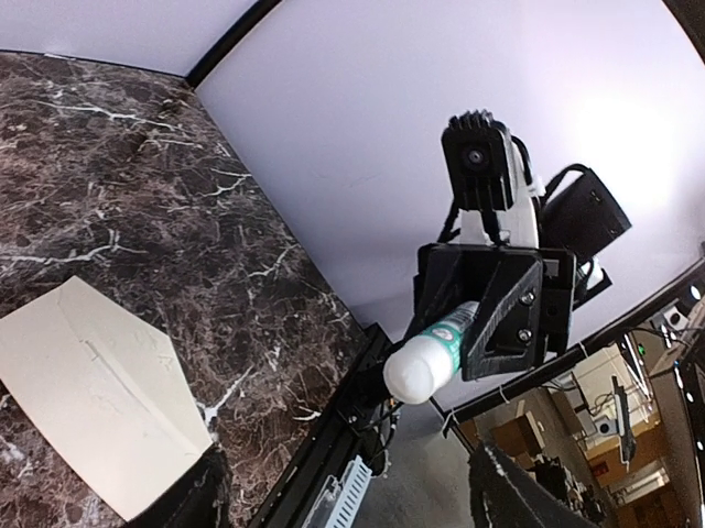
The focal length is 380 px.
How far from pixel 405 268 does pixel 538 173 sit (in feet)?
1.088

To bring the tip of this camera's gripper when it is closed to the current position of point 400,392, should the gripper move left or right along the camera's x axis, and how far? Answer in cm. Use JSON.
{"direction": "right", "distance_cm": 1.8}

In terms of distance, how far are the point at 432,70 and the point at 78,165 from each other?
62.9 centimetres

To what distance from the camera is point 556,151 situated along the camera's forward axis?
61.8 centimetres

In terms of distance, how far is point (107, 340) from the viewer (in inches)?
12.46

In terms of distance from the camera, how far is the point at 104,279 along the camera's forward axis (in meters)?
0.350

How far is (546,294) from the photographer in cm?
19.9

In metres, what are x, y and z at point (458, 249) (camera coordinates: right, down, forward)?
(0.064, -0.009, 0.204)

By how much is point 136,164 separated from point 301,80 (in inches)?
16.58

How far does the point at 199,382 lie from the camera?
38.6cm

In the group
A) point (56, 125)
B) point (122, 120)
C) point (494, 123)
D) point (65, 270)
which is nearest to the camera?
point (494, 123)

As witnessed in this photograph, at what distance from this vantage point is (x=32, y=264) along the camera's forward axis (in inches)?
11.12

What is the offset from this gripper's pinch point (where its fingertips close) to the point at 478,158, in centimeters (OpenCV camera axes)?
(6.8, -11.0, 9.1)

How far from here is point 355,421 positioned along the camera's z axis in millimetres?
545

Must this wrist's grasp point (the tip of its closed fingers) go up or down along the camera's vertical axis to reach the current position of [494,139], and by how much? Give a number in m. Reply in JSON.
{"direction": "up", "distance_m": 0.118}

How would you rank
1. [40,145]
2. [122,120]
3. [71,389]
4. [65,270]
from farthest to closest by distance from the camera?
[122,120]
[40,145]
[65,270]
[71,389]

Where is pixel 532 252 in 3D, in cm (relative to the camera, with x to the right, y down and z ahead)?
(10.4, -0.7, 19.0)

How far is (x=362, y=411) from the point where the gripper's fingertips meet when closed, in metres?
0.513

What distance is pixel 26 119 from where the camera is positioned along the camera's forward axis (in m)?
0.339

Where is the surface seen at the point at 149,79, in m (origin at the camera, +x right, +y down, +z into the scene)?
(-0.384, -0.368, 0.618)

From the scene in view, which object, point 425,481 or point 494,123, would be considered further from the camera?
point 425,481

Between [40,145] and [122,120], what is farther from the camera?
[122,120]

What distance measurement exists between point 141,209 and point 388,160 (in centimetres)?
47.5

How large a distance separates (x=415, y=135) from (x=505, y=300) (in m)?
0.605

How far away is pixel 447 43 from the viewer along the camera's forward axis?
2.072 ft

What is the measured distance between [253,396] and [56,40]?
65.0cm

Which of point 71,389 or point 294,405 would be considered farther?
point 294,405
